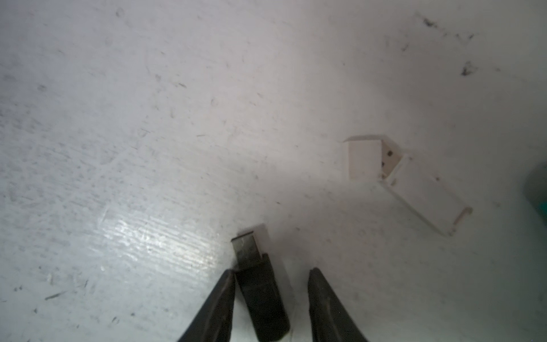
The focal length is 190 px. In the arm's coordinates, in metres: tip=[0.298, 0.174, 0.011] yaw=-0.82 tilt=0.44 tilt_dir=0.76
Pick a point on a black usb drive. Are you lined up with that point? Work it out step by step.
Black usb drive: at (262, 291)
Where the gripper would land: (272, 279)
Offset right in the image ≈ -0.006 m
Offset up in the image ≈ -0.004 m
Image right, in the arm's axes = (cos(yaw), sin(yaw)) = (cos(-0.82), sin(-0.82)) = (0.682, -0.731)
Image up, in the arm's axes = (-sin(yaw), cos(yaw)) = (0.731, 0.682)
Move = offset right × image right + offset up × image up = -0.006 × (0.682, -0.731) + (-0.004) × (0.731, 0.682) = (-0.007, 0.002) m
Target = tip + move = (0.298, 0.174) + (-0.007, 0.002) = (0.291, 0.176) m
Length of the move = √((-0.007)² + 0.002²) = 0.007 m
Lined up (within 0.02 m)? 0.007 < 0.02, so yes
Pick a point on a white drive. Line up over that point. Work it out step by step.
White drive: at (415, 187)
Where the gripper would land: (272, 279)
Offset right in the image ≈ 0.066 m
Offset up in the image ≈ 0.043 m
Image right, in the arm's axes = (cos(yaw), sin(yaw)) = (cos(-0.82), sin(-0.82)) = (0.682, -0.731)
Image up, in the arm's axes = (-sin(yaw), cos(yaw)) = (0.731, 0.682)
Move = offset right × image right + offset up × image up = 0.066 × (0.682, -0.731) + 0.043 × (0.731, 0.682) = (0.076, -0.019) m
Target = tip + move = (0.298, 0.174) + (0.076, -0.019) = (0.374, 0.155) m
Length of the move = √(0.076² + (-0.019)²) = 0.078 m
Lined up to begin with (within 0.02 m)? 0.078 ≥ 0.02, so no
